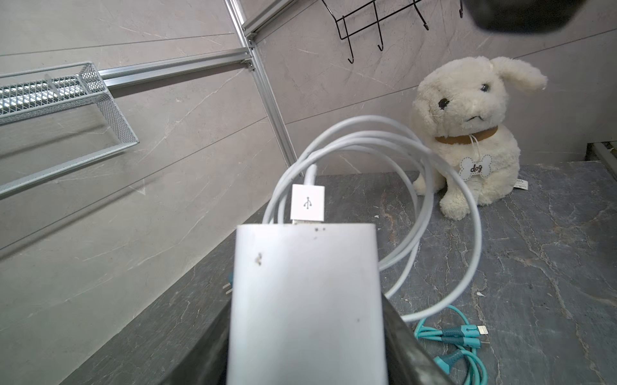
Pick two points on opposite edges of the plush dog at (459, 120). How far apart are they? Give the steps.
Actual size ≈ 16.8 cm
Endpoints: (412, 105), (513, 137)
Apparent size = sqrt((513 - 412)^2 + (137 - 105)^2) = 106 px
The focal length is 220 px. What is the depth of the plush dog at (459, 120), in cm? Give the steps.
Distance from the camera = focal length * actual size / apparent size = 220 * 16.8 / 106 = 34.9 cm
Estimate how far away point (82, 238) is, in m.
0.413
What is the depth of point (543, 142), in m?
0.435
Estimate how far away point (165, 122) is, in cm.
52.5
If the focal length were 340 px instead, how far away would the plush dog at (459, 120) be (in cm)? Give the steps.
Distance from the camera = focal length * actual size / apparent size = 340 * 16.8 / 106 = 53.9 cm
